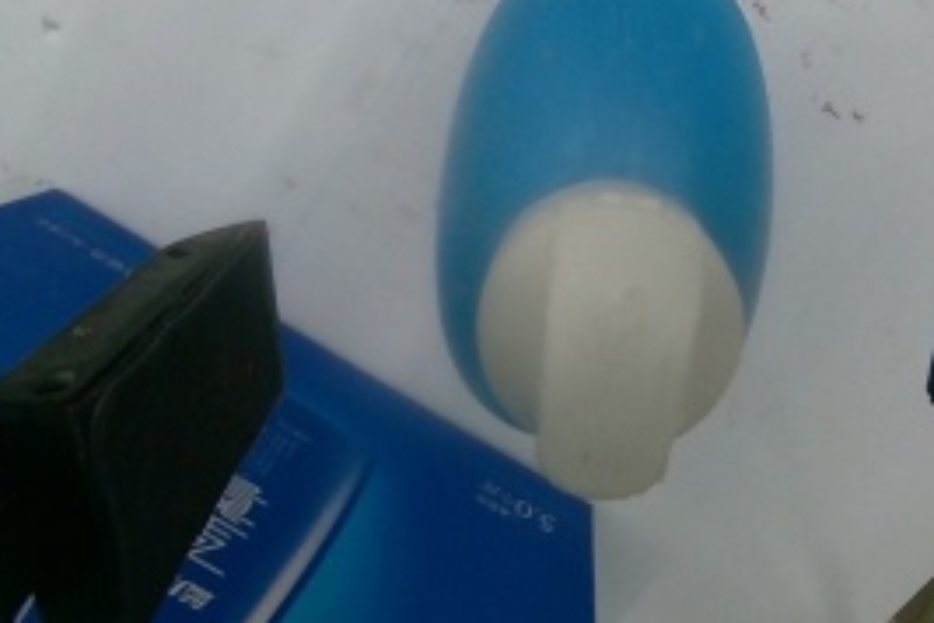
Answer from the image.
**Suppose a fan blew on the white cap near (613, 309) from the side that faces the centre of the picture. Which way would it get pushed, left or right?
A) right B) left**
A) right

**Is the right half of the image free of the white cap near (613, 309)?
A) yes B) no**
B) no

